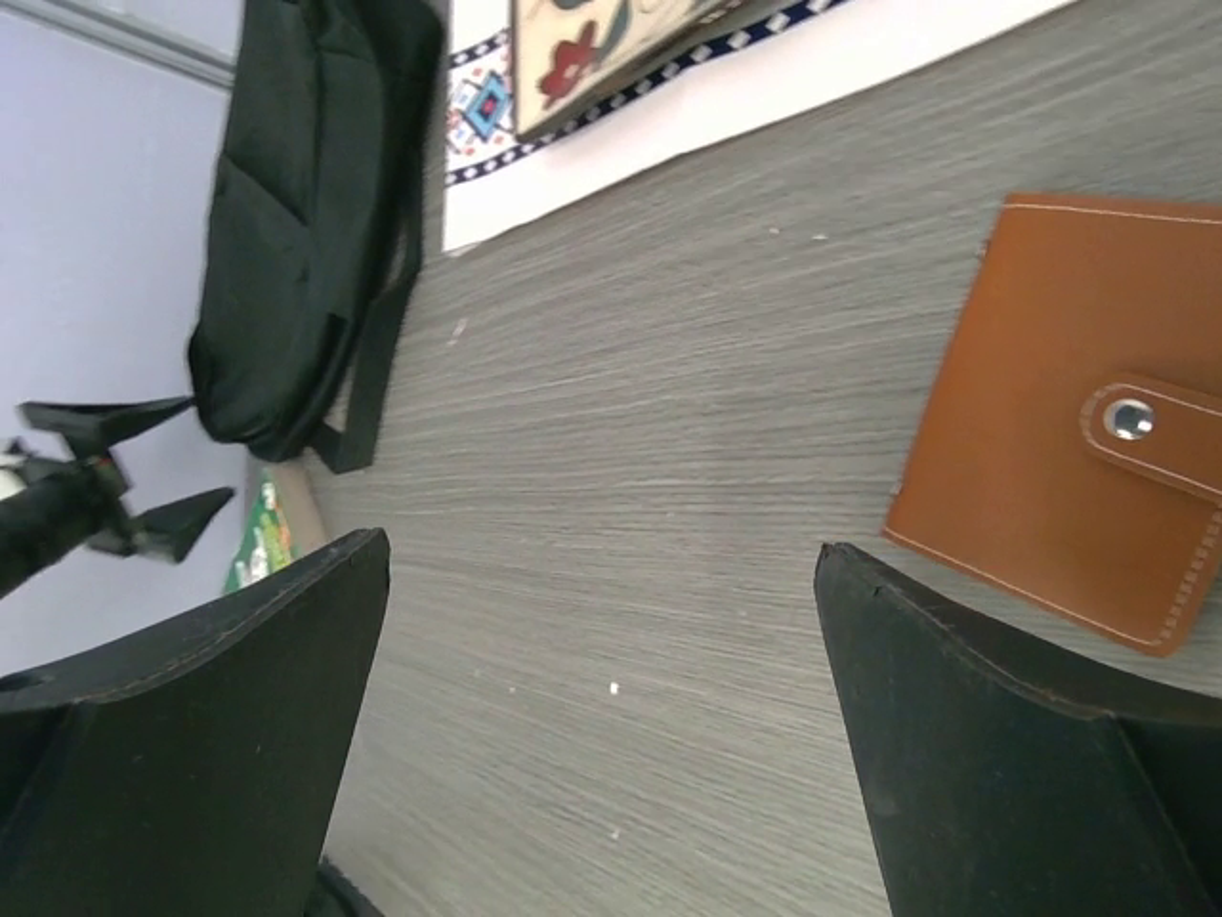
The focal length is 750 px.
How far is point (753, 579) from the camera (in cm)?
27.9
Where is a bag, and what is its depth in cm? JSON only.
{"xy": [316, 213], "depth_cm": 52.7}
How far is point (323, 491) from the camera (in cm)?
60.4
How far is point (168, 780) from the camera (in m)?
0.075
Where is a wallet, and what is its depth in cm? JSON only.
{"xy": [1079, 461], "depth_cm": 18.7}
